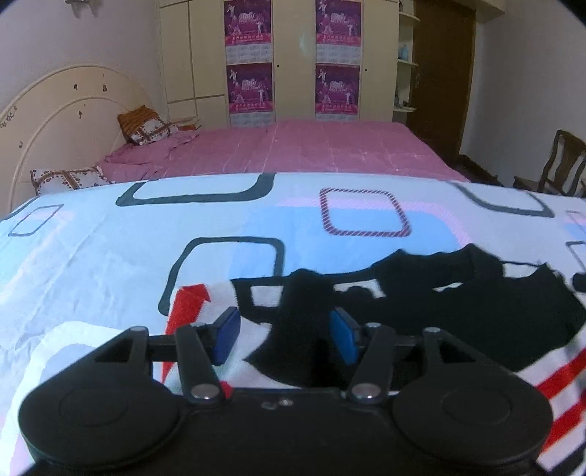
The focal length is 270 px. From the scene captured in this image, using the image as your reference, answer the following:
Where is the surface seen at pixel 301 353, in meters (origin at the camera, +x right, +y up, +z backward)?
(0.010, -0.067, -0.163)

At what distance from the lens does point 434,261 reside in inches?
9.47

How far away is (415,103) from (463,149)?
952mm

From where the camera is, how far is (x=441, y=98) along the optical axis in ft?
7.653

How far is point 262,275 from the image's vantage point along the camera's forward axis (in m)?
0.240

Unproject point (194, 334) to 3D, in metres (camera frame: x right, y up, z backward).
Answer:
(-0.032, -0.031, -0.090)

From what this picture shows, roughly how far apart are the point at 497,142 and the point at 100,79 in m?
3.473

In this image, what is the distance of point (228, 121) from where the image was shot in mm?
2150

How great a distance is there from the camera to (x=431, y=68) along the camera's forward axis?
212.5cm

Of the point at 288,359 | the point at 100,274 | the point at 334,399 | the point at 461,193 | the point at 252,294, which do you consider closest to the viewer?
the point at 334,399

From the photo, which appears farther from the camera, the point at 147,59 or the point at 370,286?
the point at 147,59

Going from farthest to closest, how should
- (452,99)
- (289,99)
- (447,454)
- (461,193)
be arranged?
(452,99), (289,99), (461,193), (447,454)

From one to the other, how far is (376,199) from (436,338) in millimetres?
289

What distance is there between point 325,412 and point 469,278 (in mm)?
236

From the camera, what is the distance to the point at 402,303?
0.206 metres

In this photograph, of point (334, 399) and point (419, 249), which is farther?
point (419, 249)

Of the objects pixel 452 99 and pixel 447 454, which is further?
pixel 452 99

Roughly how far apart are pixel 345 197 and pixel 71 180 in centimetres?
106.5

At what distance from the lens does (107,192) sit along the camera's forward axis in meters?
0.394

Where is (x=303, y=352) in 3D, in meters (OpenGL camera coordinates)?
(0.012, -0.067, -0.164)

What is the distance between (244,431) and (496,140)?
3.270 meters

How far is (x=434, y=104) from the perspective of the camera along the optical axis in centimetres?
238.7

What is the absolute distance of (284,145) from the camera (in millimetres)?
1255
